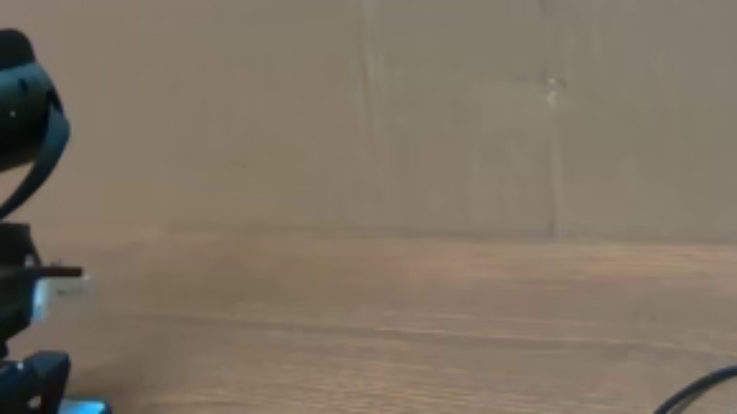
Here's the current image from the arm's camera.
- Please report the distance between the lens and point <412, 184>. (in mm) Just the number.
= 692
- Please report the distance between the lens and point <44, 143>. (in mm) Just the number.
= 435
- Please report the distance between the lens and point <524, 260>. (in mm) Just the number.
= 617
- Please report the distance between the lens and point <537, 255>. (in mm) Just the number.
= 623
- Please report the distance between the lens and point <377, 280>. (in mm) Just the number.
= 623
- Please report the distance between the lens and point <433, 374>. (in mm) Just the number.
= 488
